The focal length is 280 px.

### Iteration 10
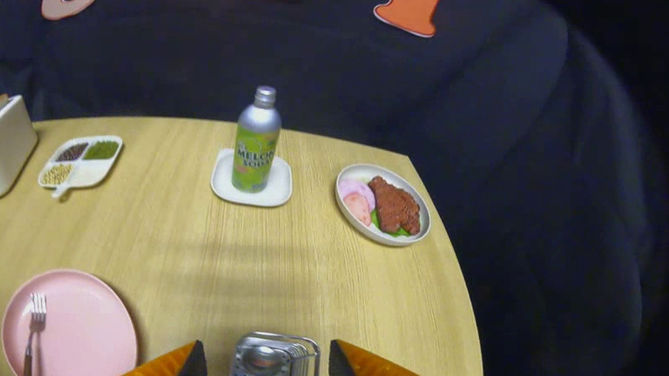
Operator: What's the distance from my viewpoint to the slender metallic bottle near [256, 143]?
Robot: ~35.5 centimetres

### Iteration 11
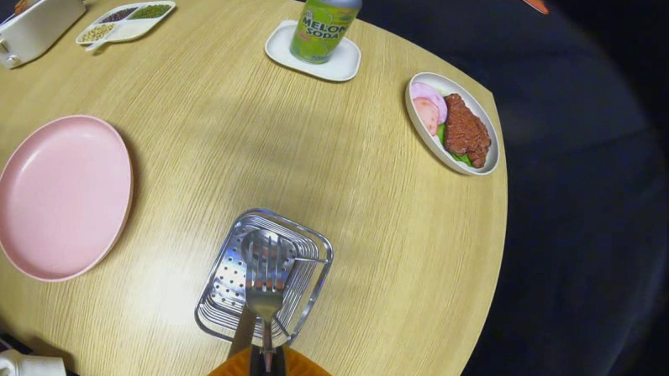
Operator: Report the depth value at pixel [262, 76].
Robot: ~32.9 centimetres
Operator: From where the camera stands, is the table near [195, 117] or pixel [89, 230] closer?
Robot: pixel [89, 230]
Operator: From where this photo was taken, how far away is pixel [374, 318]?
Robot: ~28.3 centimetres
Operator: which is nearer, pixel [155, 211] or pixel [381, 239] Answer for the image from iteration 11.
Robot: pixel [155, 211]
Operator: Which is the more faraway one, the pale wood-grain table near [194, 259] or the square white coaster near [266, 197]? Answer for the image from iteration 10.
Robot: the square white coaster
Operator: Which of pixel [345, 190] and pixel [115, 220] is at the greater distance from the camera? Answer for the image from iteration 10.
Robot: pixel [345, 190]
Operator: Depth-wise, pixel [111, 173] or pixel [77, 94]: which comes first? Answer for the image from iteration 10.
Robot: pixel [111, 173]
